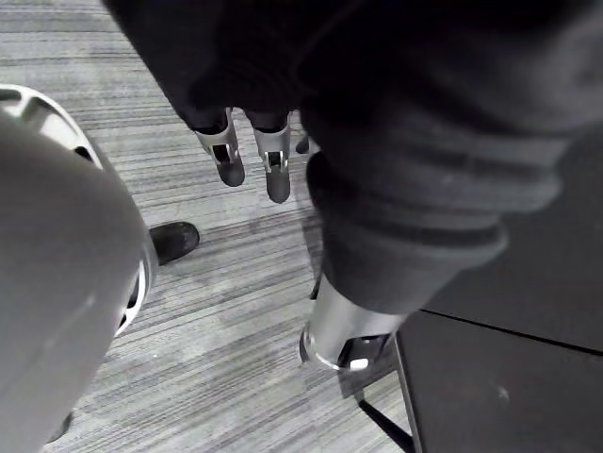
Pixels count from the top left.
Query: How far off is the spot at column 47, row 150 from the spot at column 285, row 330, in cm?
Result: 55.8 cm.
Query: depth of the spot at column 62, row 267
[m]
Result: 0.072 m.
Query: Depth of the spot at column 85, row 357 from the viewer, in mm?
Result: 83 mm.
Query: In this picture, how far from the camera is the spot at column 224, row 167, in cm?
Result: 15.3 cm.
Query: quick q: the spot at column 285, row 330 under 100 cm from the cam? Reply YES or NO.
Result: YES.
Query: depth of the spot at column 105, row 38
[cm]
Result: 47.1 cm.
